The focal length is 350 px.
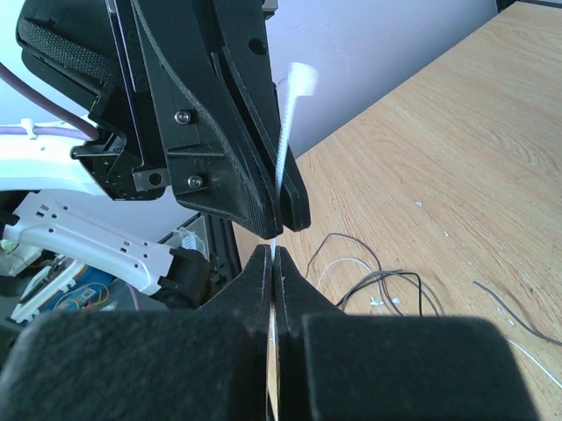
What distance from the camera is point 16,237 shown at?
0.397 metres

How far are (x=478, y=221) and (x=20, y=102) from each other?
76.5 cm

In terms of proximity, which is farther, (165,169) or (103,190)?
(103,190)

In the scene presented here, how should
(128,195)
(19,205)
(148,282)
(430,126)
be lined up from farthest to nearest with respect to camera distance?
(430,126) > (148,282) > (19,205) > (128,195)

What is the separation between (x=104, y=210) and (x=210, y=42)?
77.0 cm

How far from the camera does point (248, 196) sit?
0.108 meters

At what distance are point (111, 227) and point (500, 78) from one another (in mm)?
644

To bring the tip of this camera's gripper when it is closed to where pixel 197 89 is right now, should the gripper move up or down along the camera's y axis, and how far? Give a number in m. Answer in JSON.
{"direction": "up", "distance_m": 0.061}

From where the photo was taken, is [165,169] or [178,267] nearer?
[165,169]

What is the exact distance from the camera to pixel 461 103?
0.579 meters

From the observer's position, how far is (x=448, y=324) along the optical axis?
33mm

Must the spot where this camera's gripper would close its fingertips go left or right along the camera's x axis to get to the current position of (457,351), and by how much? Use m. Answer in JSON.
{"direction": "right", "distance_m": 0.022}

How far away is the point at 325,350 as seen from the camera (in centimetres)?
3.2

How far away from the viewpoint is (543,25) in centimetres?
57.6

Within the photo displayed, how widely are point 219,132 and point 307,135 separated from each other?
71.9cm

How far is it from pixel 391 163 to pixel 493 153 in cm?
15.4

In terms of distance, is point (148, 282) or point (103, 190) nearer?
point (103, 190)

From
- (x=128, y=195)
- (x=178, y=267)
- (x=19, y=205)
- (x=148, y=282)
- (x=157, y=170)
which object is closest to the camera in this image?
(x=157, y=170)

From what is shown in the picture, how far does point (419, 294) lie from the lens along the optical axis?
1.394 ft

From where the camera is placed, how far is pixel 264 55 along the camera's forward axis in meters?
0.141

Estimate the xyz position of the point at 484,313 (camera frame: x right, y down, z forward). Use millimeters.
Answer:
(220, 110, 374)

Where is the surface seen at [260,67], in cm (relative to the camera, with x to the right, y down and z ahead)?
(-0.9, -5.8, 13.7)

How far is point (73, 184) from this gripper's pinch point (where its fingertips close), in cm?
24.3

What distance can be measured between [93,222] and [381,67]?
2.118 feet

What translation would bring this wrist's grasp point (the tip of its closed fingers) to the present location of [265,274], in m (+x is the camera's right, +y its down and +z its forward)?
(0.000, 0.001, -0.043)

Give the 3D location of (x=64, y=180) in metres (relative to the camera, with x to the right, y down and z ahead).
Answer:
(-0.194, -0.029, 0.302)

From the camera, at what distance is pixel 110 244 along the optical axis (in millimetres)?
451
